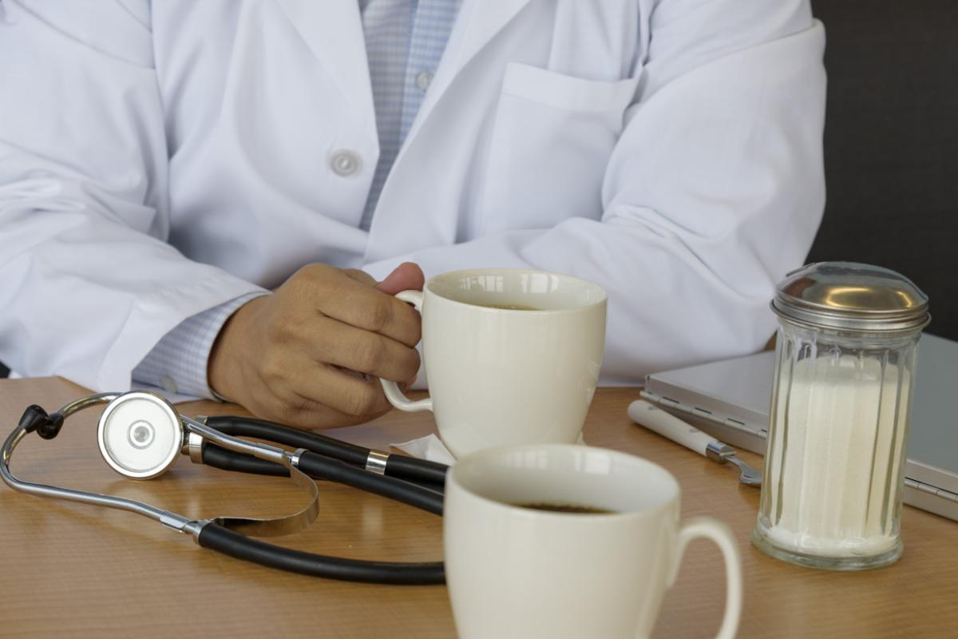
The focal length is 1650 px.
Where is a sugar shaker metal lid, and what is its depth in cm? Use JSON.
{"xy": [851, 298], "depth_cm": 75.2}
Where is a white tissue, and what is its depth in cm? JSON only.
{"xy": [427, 450], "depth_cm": 88.5}
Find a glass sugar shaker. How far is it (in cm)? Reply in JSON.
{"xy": [838, 417], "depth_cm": 76.0}
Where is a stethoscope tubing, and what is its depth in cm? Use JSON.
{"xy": [330, 450], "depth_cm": 84.2}
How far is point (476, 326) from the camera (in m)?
0.781
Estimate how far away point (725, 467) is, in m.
0.888
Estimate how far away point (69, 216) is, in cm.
112.0
